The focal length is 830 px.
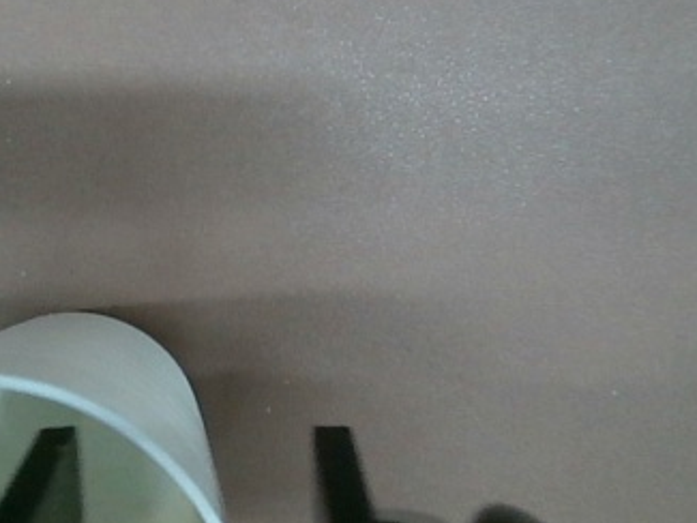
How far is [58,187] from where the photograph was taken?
0.592 ft

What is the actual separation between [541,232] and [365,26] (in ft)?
0.20

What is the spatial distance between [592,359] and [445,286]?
3.9 cm

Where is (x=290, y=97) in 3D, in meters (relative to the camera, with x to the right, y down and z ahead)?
(-0.013, -0.037, 0.185)

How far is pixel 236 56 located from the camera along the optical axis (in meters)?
0.18

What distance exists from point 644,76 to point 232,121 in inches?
3.72

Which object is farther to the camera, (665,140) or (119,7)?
(665,140)

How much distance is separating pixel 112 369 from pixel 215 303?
5.8 centimetres

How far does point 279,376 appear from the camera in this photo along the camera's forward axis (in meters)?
0.19

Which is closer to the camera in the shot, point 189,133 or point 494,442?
point 189,133

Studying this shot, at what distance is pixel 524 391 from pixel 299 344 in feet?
0.18

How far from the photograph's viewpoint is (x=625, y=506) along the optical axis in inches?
8.31

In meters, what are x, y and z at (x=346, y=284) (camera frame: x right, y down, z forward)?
(-0.001, 0.005, 0.193)

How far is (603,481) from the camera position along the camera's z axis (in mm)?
209

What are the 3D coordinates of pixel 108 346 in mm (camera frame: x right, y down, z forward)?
(-44, 15, 149)

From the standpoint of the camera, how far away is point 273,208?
18.8 centimetres

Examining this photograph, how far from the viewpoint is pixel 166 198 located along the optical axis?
184 mm

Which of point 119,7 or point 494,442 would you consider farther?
point 494,442

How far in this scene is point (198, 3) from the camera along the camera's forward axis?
17.8 centimetres

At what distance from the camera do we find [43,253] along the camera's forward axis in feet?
0.60

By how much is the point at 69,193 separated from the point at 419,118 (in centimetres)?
8.1
